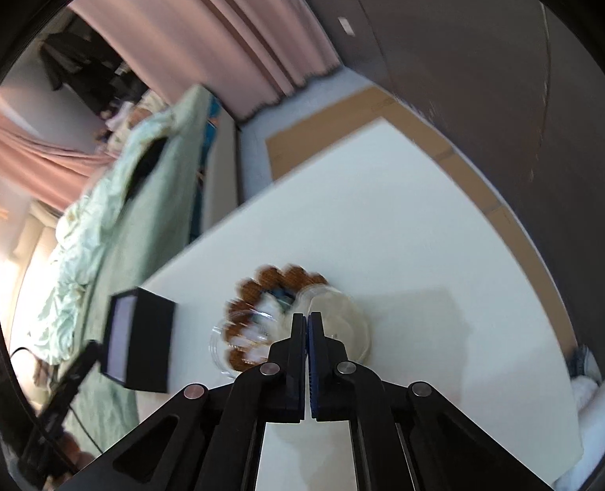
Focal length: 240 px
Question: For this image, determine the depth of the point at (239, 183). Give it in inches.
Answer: About 42.7 in

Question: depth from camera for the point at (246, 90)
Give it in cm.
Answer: About 124.7 cm

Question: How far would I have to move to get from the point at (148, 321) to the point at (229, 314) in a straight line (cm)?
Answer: About 13.3 cm

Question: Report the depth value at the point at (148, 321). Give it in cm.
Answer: About 21.7 cm

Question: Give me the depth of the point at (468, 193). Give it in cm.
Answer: About 57.5 cm

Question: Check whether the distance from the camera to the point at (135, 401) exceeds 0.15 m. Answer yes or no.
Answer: Yes

